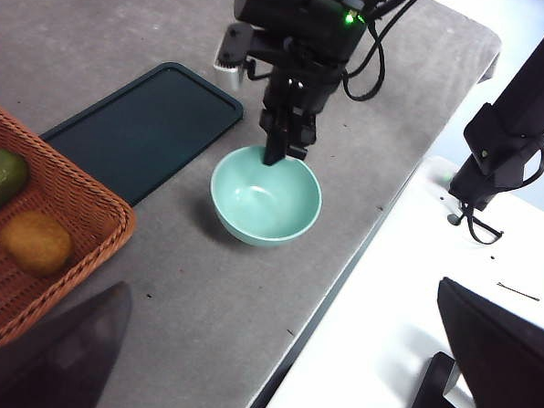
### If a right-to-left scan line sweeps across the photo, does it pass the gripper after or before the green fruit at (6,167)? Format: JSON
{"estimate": "before"}

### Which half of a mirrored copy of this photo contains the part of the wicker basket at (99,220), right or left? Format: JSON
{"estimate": "right"}

